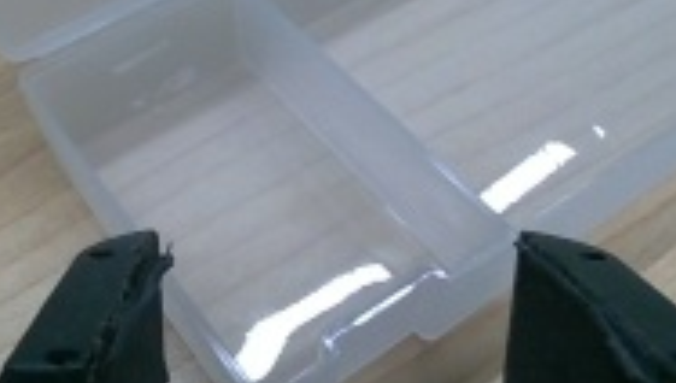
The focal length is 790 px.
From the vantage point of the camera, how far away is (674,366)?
69mm

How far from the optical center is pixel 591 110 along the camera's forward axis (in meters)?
0.149

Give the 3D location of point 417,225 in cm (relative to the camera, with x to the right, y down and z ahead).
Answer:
(1.3, 0.6, 13.2)

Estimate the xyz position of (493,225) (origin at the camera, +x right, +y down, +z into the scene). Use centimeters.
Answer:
(2.5, 0.6, 13.0)

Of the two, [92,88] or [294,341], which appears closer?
[294,341]

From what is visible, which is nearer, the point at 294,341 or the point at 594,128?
the point at 294,341

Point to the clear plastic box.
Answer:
(291, 251)

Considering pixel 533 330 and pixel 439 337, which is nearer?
pixel 533 330

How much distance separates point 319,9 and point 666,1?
0.227 ft

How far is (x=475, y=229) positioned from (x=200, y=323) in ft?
0.154

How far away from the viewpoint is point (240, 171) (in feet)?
0.454

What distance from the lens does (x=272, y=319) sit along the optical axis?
4.78 inches

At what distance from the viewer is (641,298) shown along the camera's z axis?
8.1cm

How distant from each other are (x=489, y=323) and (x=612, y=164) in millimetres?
40

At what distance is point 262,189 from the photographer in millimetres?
136

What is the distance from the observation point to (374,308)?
11.3cm

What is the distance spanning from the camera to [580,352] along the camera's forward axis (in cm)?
8.0
